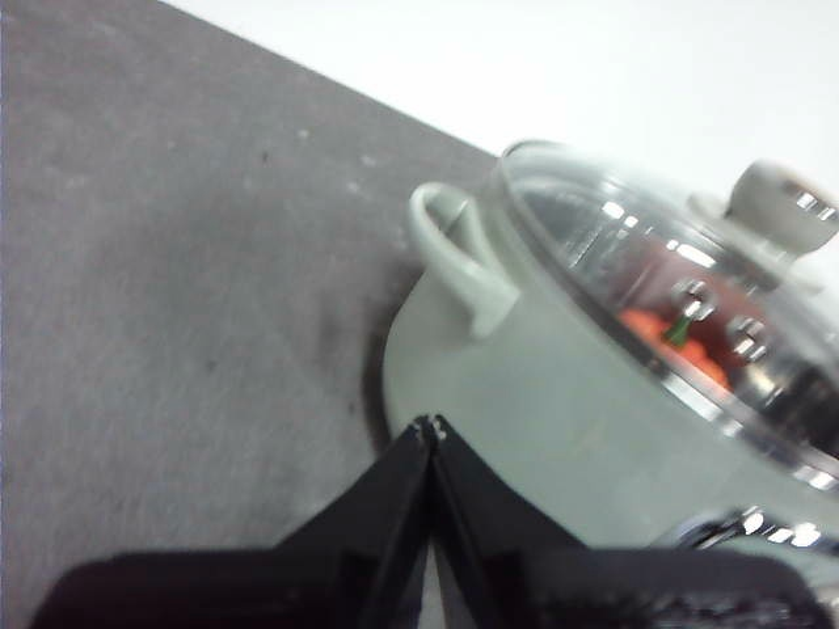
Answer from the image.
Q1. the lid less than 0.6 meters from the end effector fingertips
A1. yes

